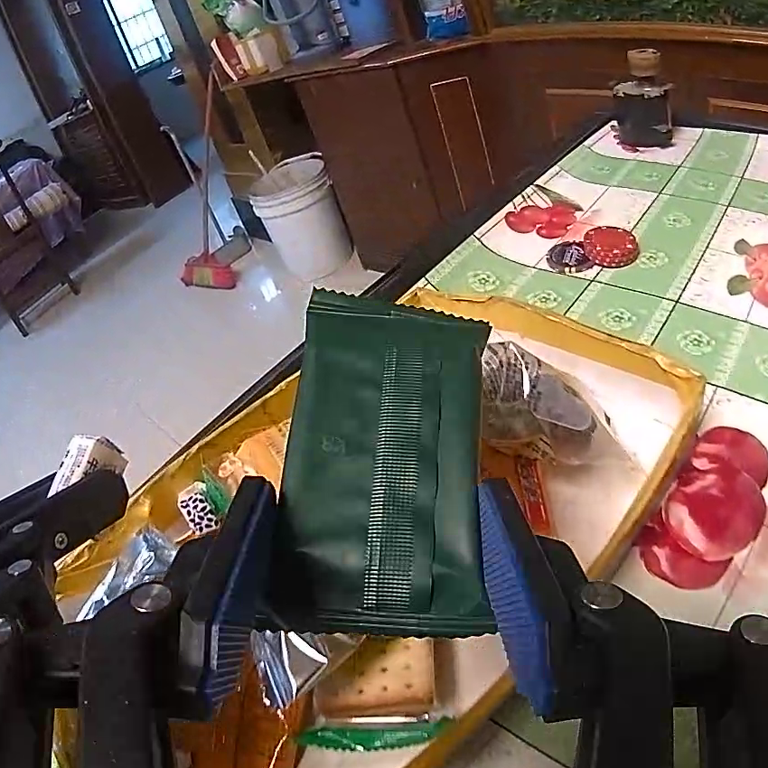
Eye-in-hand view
Suppose this photo were printed on window glass so it reads correctly from indoors. Seen from outdoors, is the dark bottle at (640, 102) to the right or left of the dark green packet at (374, 551)? Left
On the horizontal interval spanning the centers of the dark bottle at (640, 102) and the dark green packet at (374, 551), which end, left or right, is the dark green packet at (374, 551) at? Left
Starting from the centre of the picture, which direction leads away from the yellow tray at (650, 396), right or left? Left
